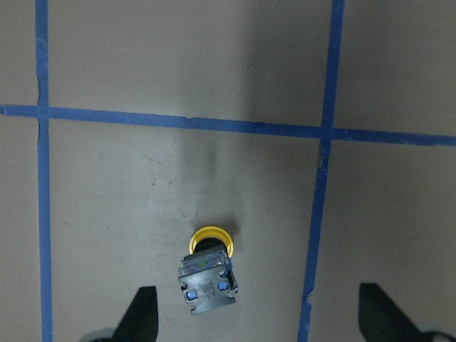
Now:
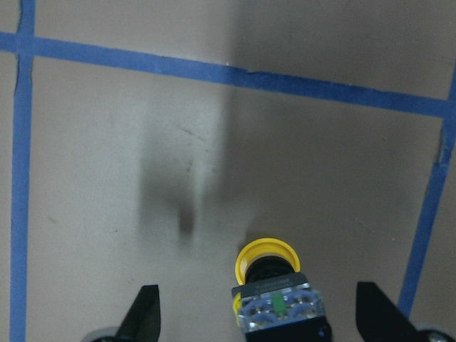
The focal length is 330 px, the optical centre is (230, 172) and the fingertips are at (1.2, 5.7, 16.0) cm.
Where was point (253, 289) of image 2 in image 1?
[191, 256]
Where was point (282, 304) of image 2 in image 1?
[204, 262]
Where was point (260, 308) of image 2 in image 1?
[192, 265]
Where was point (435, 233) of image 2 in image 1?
[325, 216]
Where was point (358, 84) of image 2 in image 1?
[259, 121]
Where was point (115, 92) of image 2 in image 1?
[101, 138]
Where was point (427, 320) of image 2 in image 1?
[328, 279]
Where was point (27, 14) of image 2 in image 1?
[43, 93]
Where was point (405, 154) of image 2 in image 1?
[297, 164]
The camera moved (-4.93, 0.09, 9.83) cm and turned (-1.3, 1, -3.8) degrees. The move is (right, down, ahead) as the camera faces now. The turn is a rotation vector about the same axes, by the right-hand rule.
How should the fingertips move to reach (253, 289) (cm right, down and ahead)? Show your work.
In image 1: (191, 256)
Lens distortion: small
Corrected for the turn = (191, 256) rotated by (1.3, -1, 3.8) degrees = (180, 245)
Parallax in x = 180 − 253 = -73 px
Pixels from centre = 180 − 230 = -50 px
Depth = (focal length × move right − pixels from centre × move ahead) ÷ parallax = (330 × (-4.93) − (-50) × 9.83) ÷ (-73) = (-1626.9 − (-491.5)) ÷ (-73) = -1135.4 ÷ (-73) = 15.6 cm
Right of the camera = (x − centre x) × depth ÷ focal length = (253 − 230) × 15.6 ÷ 330 = 1.1 cm
Down from the camera = (y − centre y) × depth ÷ focal length = (289 − 172) × 15.6 ÷ 330 = 5.5 cm
From the fingertips = (right, down, depth) − fingertips = (1.1, 5.5, 15.6) − (1.2, 5.7, 16.0) = (-0.1, -0.2, -0.4) cm
Would closing now pinch that exact spot? yes
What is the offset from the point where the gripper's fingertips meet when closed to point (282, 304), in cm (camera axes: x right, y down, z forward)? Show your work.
In image 1: (204, 262)
Lens distortion: small
Corrected for the turn = (204, 262) rotated by (1.3, -1, 3.8) degrees = (193, 252)
Parallax in x = 193 − 282 = -89 px
Pixels from centre = 193 − 230 = -37 px
Depth = (focal length × move right − pixels from centre × move ahead) ÷ parallax = (330 × (-4.93) − (-37) × 9.83) ÷ (-89) = (-1626.9 − (-363.71)) ÷ (-89) = -1263.19 ÷ (-89) = 14.2 cm
Right of the camera = (x − centre x) × depth ÷ focal length = (282 − 230) × 14.2 ÷ 330 = 2.2 cm
Down from the camera = (y − centre y) × depth ÷ focal length = (304 − 172) × 14.2 ÷ 330 = 5.7 cm
From the fingertips = (right, down, depth) − fingertips = (2.2, 5.7, 14.2) − (1.2, 5.7, 16.0) = (1.0, 0.0, -1.8) cm
Would closing now pinch that exact spot? yes
